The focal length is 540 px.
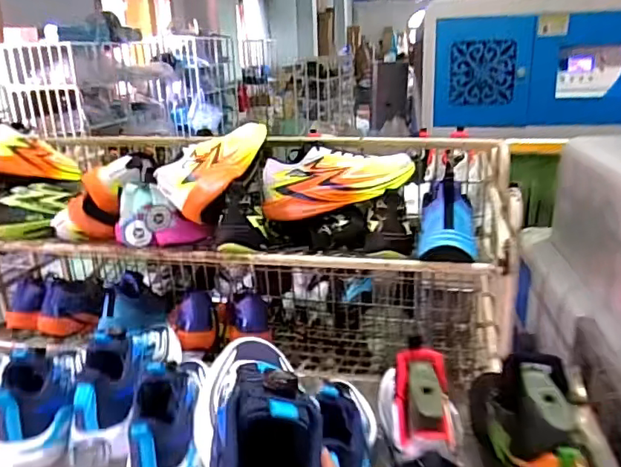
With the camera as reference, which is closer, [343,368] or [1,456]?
[1,456]

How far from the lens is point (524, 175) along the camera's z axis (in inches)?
66.74

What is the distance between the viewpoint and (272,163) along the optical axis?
89.0cm

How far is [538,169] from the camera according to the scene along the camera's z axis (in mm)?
1654

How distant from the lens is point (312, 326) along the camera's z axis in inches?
47.67

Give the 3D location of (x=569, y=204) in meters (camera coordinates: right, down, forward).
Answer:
(0.515, -0.057, 1.067)

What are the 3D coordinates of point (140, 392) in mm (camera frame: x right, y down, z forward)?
(-206, 192, 649)

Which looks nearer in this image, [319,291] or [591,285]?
[591,285]

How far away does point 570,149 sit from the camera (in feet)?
3.431

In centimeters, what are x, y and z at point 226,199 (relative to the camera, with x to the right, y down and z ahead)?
(-13.3, -5.4, 85.7)

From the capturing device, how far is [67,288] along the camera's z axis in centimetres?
111.2

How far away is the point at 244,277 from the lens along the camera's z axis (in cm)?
127.6

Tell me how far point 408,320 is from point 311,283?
0.748 ft

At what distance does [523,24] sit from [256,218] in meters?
1.158

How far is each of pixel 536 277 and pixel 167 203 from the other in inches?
29.48

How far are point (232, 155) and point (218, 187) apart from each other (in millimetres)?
104

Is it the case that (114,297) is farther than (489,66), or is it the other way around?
(489,66)

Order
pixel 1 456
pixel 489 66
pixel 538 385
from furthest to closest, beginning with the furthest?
pixel 489 66, pixel 1 456, pixel 538 385

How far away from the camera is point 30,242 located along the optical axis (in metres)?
1.003

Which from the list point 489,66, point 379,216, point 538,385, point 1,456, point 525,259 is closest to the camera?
point 538,385

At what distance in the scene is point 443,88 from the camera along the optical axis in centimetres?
167.1

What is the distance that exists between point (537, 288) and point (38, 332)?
101.5 cm

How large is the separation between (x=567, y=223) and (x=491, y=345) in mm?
357
